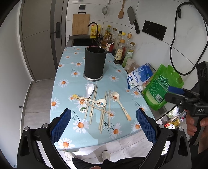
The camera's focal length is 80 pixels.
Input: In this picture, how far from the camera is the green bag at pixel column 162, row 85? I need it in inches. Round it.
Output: 12 in
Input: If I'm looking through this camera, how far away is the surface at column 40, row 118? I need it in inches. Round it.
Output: 37 in
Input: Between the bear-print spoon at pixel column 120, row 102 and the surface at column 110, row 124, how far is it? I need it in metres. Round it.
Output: 0.11 m
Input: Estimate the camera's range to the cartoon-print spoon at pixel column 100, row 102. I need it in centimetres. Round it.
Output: 35 cm
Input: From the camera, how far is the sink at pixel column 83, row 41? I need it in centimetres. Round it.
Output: 108 cm
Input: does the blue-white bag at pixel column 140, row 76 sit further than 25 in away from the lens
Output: No
